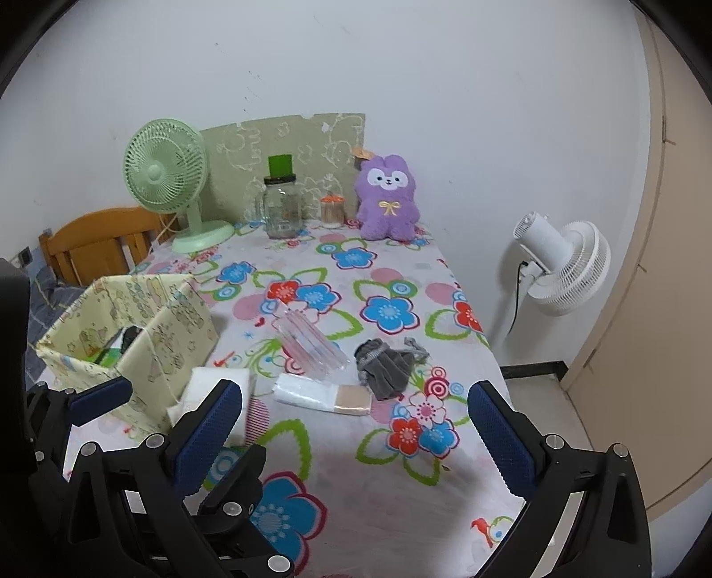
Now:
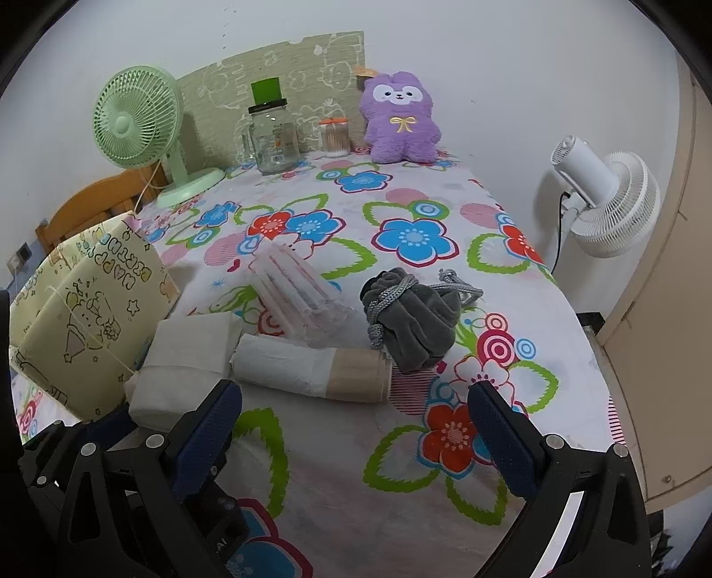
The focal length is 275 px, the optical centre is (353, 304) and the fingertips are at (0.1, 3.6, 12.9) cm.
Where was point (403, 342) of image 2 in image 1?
[379, 382]
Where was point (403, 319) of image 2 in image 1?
[379, 369]
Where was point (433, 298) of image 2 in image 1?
[397, 357]
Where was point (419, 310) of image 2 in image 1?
[389, 364]
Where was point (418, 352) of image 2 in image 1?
[387, 388]
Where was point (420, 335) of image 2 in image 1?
[389, 378]
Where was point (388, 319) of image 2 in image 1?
[370, 368]
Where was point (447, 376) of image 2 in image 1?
[404, 403]
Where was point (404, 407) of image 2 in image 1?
[378, 418]
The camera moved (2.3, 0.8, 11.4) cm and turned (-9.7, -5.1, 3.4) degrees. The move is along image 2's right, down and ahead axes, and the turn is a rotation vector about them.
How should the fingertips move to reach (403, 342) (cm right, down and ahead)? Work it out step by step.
Match in image 1: (379, 382)
Lens distortion: too large to triangulate
Depth by eye ~ 14.5 cm
Right of the camera = (x - centre x) * depth / focal length = (403 - 353) * 14.5 / 275 = 2.6 cm
Down from the camera = (y - centre y) * depth / focal length = (342 - 304) * 14.5 / 275 = 2.0 cm
Offset = (right, down, depth) - fingertips = (2.6, 2.0, 14.5) - (0.1, 3.6, 12.9) = (2.5, -1.6, 1.6) cm
Between the fingers? no
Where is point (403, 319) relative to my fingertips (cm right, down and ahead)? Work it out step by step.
Match in image 1: (379, 369)
Lens distortion: small
Without the rotation = (379, 369) rotated by (9.7, 5.1, -3.4) degrees = (405, 319)
Shift in x = 405 - 403 = 2 px, too small to triangulate
Depth by eye ~ 14.5 cm
Right of the camera = (x - centre x) * depth / focal length = (403 - 353) * 14.5 / 275 = 2.6 cm
Down from the camera = (y - centre y) * depth / focal length = (319 - 304) * 14.5 / 275 = 0.8 cm
Offset = (right, down, depth) - fingertips = (2.6, 0.8, 14.5) - (0.1, 3.6, 12.9) = (2.5, -2.8, 1.6) cm
Between the fingers? no
